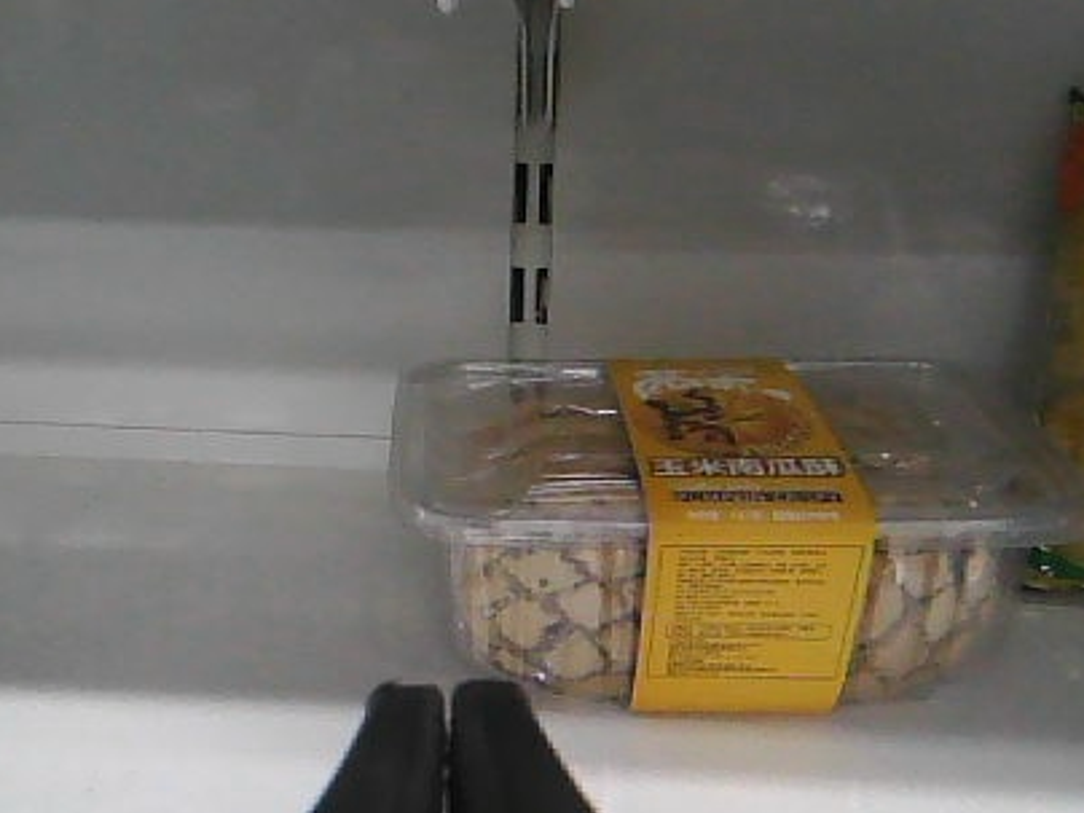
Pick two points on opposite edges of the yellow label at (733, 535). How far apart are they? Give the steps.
Physical span ~ 7.2 cm
Endpoints: (650, 541), (875, 526)
Apparent span = sqrt((875 - 650)**2 + (541 - 526)**2) = 225 px
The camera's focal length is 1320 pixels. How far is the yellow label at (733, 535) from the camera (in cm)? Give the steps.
Distance from the camera = focal length * physical span / apparent span = 1320 * 7.2 / 225 = 42.2 cm
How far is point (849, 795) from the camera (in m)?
0.437
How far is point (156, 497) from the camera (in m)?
0.651
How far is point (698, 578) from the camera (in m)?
0.435
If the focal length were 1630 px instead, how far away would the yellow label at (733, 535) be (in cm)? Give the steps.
Distance from the camera = focal length * physical span / apparent span = 1630 * 7.2 / 225 = 52.2 cm
